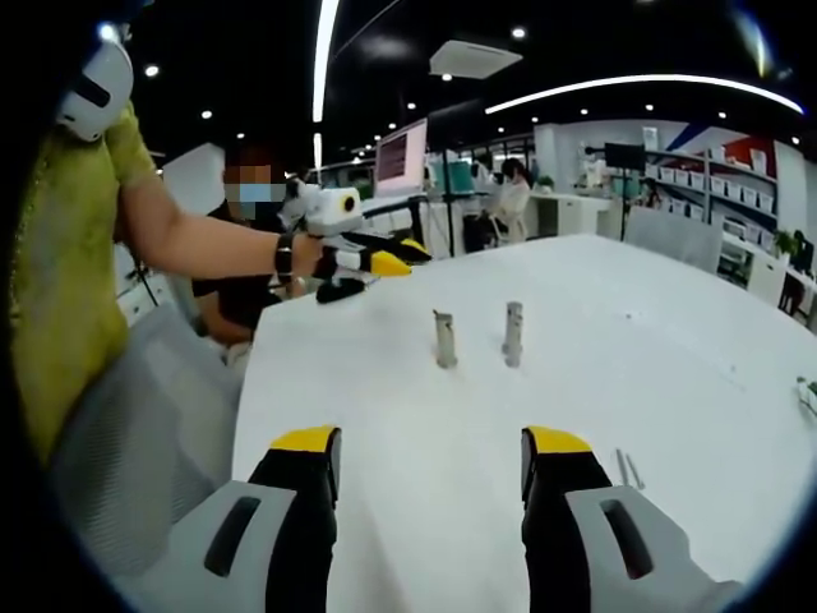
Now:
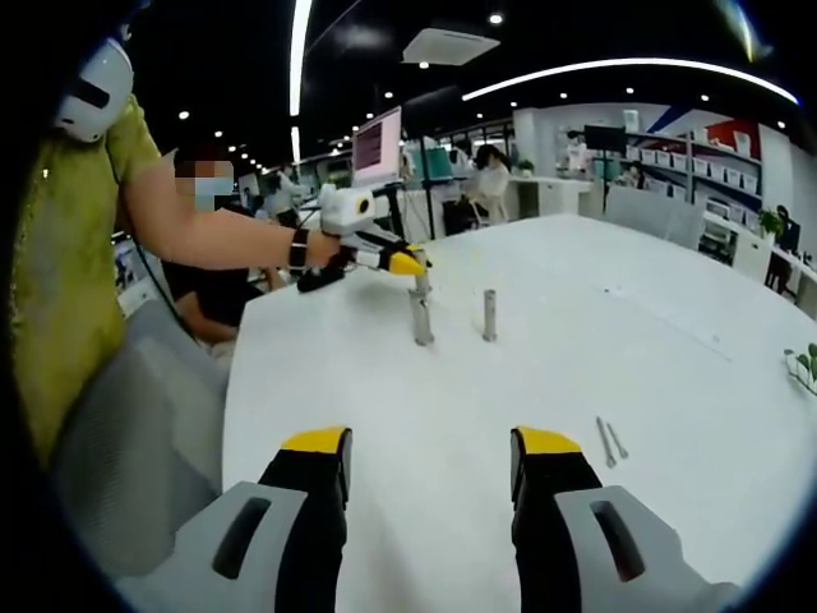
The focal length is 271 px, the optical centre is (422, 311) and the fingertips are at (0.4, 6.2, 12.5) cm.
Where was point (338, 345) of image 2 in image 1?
[356, 357]
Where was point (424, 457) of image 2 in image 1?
[439, 480]
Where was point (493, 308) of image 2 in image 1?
[517, 320]
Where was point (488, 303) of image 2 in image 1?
[510, 317]
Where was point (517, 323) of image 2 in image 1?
[539, 347]
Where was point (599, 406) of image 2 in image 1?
[616, 434]
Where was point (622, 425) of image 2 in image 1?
[638, 455]
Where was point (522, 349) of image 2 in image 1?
[543, 374]
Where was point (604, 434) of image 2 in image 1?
[623, 465]
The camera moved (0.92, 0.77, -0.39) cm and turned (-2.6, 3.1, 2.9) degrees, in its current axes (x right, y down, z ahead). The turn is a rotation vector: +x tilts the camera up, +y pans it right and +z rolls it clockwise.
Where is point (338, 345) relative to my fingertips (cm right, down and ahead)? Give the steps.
In image 1: (356, 357)
Lens distortion: small
Without the rotation = (356, 357) rotated by (2.6, -3.1, -2.9) degrees = (343, 349)
Disparity in x = 343 − 338 = 5 px, too small to triangulate
Depth by eye ≈ 35.2 cm
Right of the camera ≈ -11.3 cm
Down from the camera ≈ 4.6 cm
From the fingertips = (right, down, depth) − fingertips = (-11.3, 4.6, 35.2) − (0.4, 6.2, 12.5) = (-11.7, -1.6, 22.7) cm
Between the fingers? no
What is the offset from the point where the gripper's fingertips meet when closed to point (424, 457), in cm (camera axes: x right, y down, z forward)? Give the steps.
In image 1: (439, 480)
Lens distortion: too large to triangulate
Depth by eye ≈ 19.6 cm
Right of the camera ≈ 0.2 cm
Down from the camera ≈ 11.8 cm
From the fingertips = (right, down, depth) − fingertips = (0.2, 11.8, 19.6) − (0.4, 6.2, 12.5) = (-0.2, 5.6, 7.1) cm
Between the fingers? no
